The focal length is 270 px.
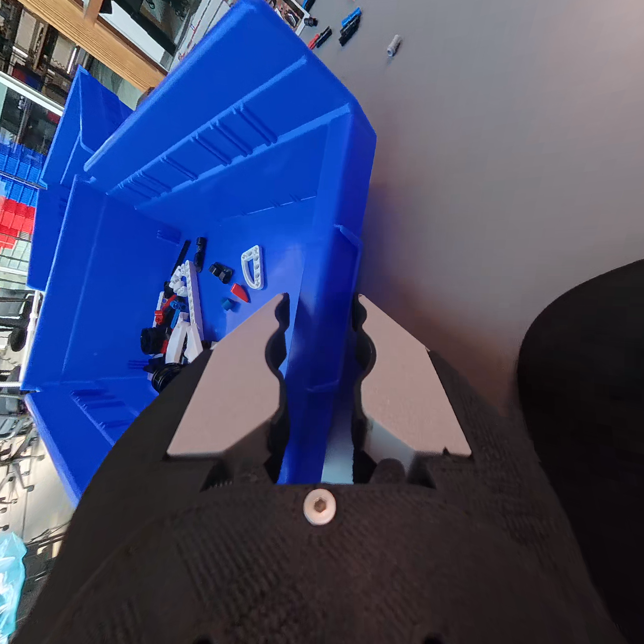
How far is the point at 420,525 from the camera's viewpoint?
0.048 meters

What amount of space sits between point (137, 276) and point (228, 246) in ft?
0.426

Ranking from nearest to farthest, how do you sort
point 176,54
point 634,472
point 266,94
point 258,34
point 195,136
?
point 634,472, point 258,34, point 266,94, point 195,136, point 176,54

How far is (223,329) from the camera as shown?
0.806ft

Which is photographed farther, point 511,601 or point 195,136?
point 195,136

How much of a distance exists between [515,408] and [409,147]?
0.158 m

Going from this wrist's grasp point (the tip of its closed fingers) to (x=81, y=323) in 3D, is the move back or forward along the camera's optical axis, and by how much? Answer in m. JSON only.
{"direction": "forward", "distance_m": 0.123}

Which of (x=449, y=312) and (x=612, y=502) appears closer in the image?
(x=612, y=502)

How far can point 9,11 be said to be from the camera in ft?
13.387

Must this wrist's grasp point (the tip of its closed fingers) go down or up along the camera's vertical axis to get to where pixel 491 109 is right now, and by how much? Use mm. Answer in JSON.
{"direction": "up", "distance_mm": 97}

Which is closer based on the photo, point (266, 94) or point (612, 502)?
point (612, 502)

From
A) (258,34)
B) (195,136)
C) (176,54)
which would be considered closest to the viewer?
(258,34)

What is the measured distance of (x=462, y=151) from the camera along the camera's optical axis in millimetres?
148

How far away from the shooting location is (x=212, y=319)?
0.260 meters

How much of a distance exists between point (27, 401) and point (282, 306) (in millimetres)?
275

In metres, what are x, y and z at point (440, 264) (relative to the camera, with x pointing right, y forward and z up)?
(0.064, 0.146, 0.031)

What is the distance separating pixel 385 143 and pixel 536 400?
6.73 inches

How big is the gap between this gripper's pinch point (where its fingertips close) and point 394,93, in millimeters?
149

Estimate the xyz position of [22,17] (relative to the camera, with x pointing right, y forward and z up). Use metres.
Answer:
(-4.581, 4.130, 4.653)

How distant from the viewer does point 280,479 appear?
123mm

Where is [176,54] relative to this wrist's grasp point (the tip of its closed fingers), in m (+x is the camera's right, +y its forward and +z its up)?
(-0.197, 0.212, 0.346)

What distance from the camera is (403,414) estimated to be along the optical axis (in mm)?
72

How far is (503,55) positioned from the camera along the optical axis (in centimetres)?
14.3

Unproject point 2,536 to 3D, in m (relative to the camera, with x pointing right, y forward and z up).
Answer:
(-1.677, 1.417, -1.126)

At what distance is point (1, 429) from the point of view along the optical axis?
232.1cm

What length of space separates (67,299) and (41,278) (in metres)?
0.167

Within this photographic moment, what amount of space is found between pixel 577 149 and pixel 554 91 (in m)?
0.034
